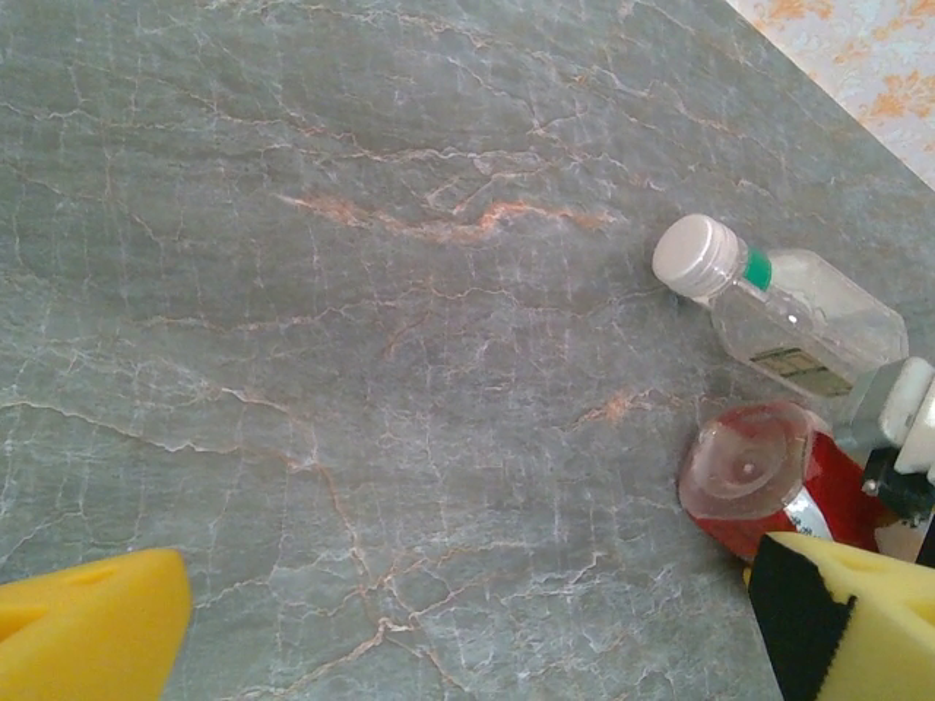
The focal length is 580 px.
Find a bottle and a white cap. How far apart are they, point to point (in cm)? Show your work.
Bottle: pixel (791, 317), depth: about 30.0 cm
White cap: pixel (696, 256), depth: about 28.4 cm
Gap in the image plane: about 6.4 cm
Depth gap = 30.0 - 28.4 = 1.6 cm
Straight-line distance = sqrt(gap in the image plane^2 + depth gap^2) = sqrt(6.4^2 + 1.6^2) = 6.6 cm
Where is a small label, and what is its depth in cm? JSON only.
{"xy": [791, 364], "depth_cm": 31.0}
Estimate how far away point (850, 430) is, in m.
0.220
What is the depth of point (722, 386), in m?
0.335
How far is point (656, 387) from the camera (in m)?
0.307
